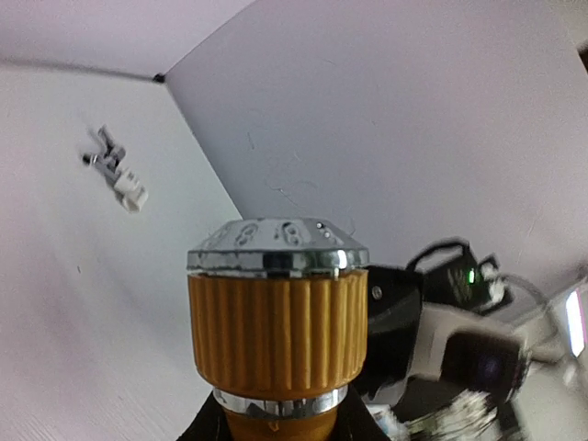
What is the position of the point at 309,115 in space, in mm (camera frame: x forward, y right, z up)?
(694, 52, 229)

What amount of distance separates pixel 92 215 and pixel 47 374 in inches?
9.04

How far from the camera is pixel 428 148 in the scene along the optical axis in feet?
2.09

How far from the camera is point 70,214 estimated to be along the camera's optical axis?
35.5 cm

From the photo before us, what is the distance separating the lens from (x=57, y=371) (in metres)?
0.24

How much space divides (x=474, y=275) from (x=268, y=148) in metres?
0.59

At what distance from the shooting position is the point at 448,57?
0.57 meters

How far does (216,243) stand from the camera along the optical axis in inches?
2.49

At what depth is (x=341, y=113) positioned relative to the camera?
2.208 ft

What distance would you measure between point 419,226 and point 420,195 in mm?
74

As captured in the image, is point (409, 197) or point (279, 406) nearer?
point (279, 406)

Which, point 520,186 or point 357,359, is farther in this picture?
point 520,186

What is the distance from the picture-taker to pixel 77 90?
0.46 meters

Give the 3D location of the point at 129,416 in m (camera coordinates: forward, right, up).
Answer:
(0.283, -0.185, -0.237)

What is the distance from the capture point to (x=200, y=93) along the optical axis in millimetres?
752

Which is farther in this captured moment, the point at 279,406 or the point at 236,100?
the point at 236,100

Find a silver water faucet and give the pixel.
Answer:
(107, 156)

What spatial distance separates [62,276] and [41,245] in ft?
0.15

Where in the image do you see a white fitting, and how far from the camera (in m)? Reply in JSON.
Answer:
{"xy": [131, 194], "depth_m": 0.439}
